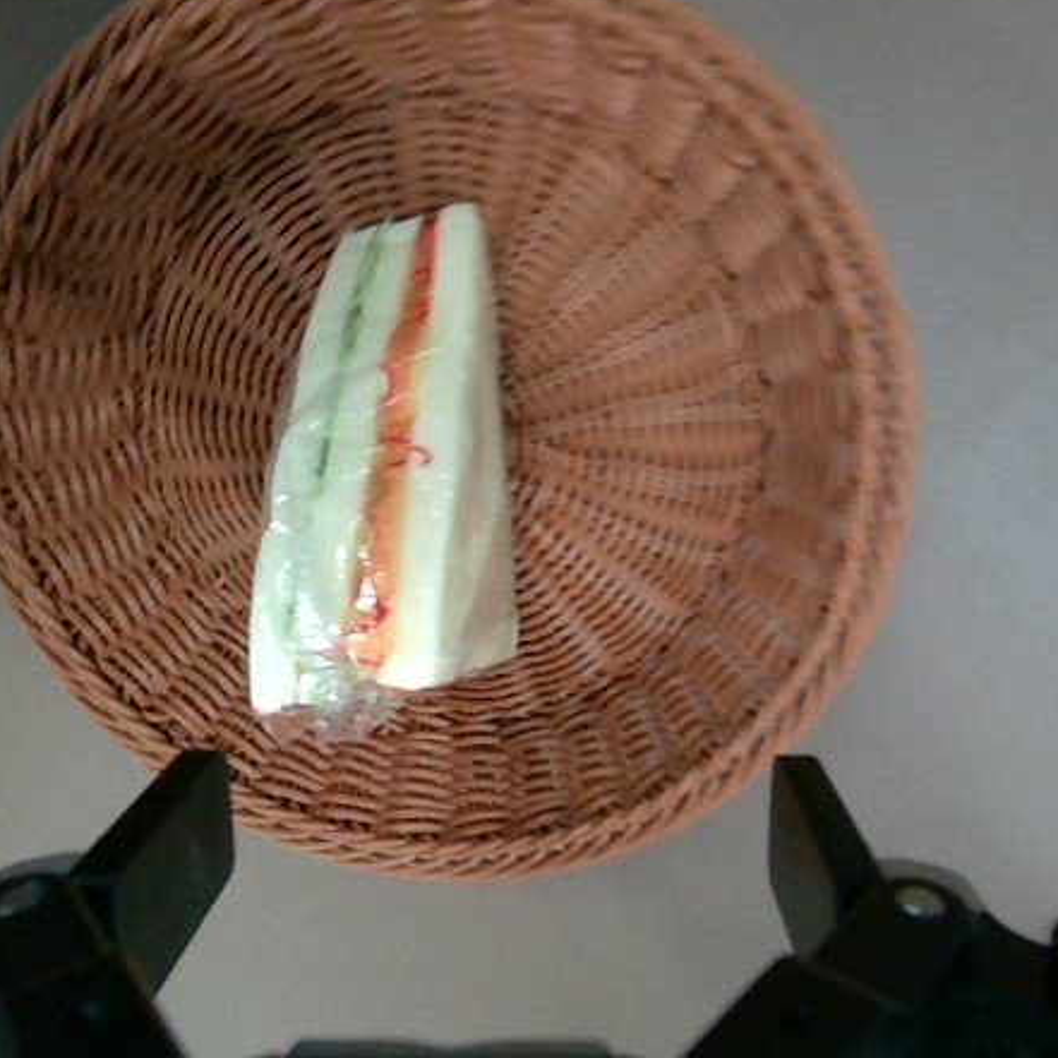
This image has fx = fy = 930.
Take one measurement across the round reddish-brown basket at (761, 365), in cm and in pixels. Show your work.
Physical size ≈ 28.7 cm
Opposite edges: (11, 137), (855, 656)
Size in pixels = sqrt((855 - 11)^2 + (656 - 137)^2) = 991 px
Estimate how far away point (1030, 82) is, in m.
0.286
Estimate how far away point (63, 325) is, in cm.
29.8
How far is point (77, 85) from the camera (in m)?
0.258
